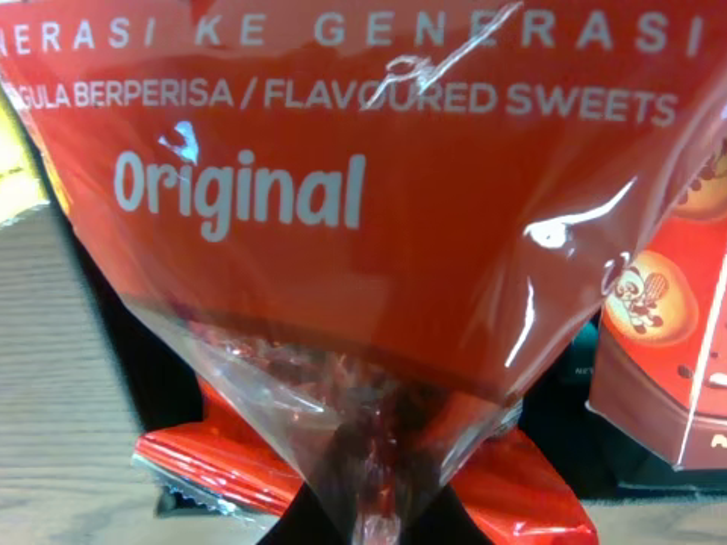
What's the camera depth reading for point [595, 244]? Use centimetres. 6.3 centimetres
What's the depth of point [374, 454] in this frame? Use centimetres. 7.1 centimetres
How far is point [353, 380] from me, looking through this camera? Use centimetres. 6.9 centimetres
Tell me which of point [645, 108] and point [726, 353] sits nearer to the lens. point [645, 108]
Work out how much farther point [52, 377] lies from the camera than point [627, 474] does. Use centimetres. 10.4 centimetres
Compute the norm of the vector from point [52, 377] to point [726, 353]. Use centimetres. 24.4 centimetres
